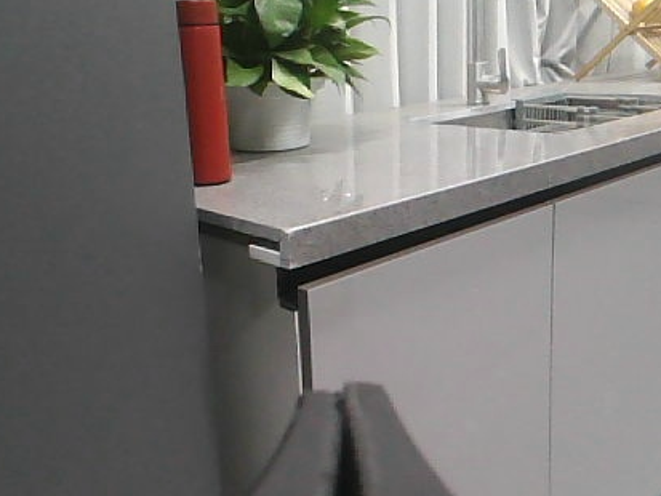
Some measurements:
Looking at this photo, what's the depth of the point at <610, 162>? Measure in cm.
Its depth is about 115.9 cm.
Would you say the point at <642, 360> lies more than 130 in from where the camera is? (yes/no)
No.
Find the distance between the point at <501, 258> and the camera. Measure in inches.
Maybe 40.3 in.
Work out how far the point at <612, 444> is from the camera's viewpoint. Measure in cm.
Roughly 138.6 cm from the viewpoint.
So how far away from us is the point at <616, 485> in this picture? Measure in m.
Somewhere near 1.441 m.
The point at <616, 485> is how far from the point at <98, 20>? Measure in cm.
About 122.2 cm.
